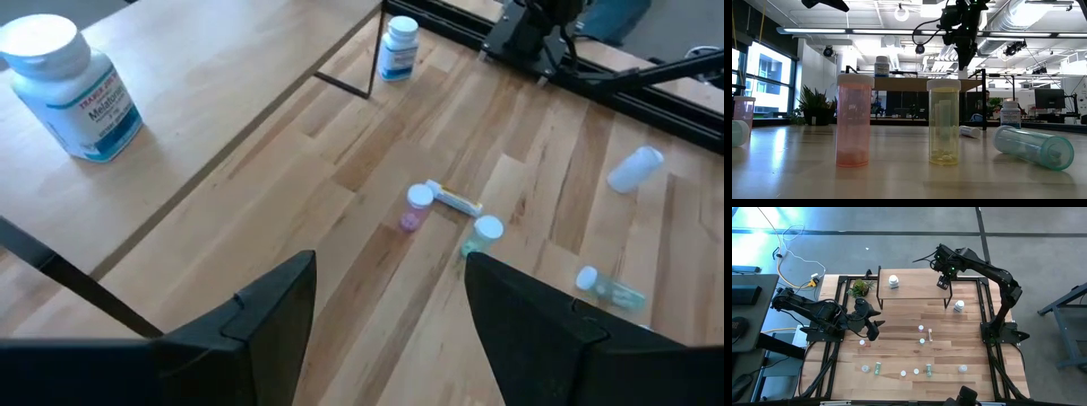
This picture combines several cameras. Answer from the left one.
so is the pink vial @ x=418, y=206 left of the tool tip or what
True or false?
Answer:
False
In the approach direction, what's the distance between the fingertips and the pink vial @ x=418, y=206, in cm? Round it. Just the number.
Answer:
26
